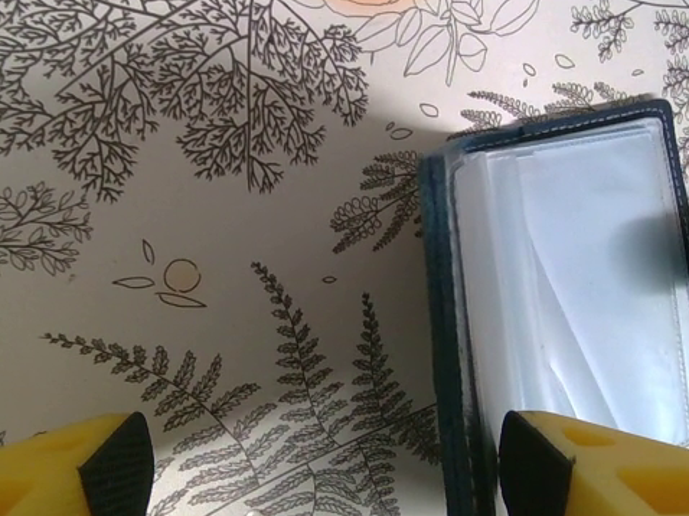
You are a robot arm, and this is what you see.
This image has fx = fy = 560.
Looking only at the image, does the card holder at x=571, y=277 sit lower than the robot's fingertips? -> no
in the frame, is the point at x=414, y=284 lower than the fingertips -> no
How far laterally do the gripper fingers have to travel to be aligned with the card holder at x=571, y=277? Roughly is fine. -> 0.06 m to the right
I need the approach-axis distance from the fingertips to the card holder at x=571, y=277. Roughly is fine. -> 0.06 m
